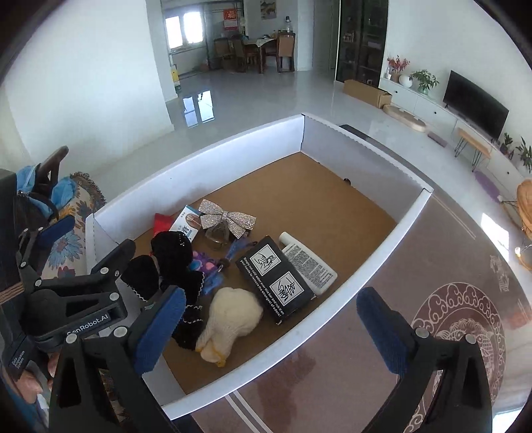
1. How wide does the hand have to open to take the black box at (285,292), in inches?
around 2.1 in
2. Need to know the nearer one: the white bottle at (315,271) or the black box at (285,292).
the black box
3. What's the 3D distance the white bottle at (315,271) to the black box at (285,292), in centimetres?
around 6.2 cm
